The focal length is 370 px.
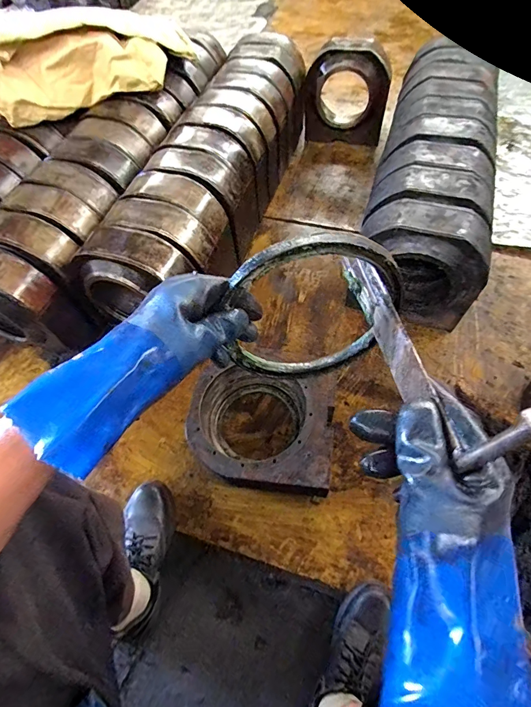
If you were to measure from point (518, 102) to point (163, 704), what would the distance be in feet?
6.921

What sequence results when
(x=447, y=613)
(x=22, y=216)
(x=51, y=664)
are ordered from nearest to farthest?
(x=447, y=613), (x=51, y=664), (x=22, y=216)

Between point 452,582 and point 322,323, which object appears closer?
point 452,582

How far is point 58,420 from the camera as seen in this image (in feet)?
0.887

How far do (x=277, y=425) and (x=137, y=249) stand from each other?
0.505 m

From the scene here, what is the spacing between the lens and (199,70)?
4.019 ft

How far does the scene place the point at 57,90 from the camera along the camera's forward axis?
102.2 centimetres

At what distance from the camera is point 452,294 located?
32.56 inches

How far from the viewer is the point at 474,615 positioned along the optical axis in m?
0.222

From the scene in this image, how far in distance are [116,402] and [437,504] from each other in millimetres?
242

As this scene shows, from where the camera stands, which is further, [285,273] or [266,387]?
[285,273]

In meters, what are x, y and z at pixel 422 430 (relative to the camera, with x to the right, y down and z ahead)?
(0.115, 0.056, 0.271)

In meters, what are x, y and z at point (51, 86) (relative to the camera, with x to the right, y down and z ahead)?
(-0.585, -0.728, 1.012)

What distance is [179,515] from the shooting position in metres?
0.797

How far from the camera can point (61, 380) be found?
0.286 meters

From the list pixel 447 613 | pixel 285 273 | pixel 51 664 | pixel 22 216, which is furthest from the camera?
pixel 285 273

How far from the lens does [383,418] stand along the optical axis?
0.309 m

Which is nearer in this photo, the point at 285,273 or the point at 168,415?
the point at 168,415

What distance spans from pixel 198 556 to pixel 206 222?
75.0 cm

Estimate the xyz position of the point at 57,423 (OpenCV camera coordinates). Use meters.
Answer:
(-0.151, 0.051, 0.269)

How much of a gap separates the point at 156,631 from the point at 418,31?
8.425 feet

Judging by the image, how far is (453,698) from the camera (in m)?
0.206

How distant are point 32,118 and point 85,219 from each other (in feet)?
1.284
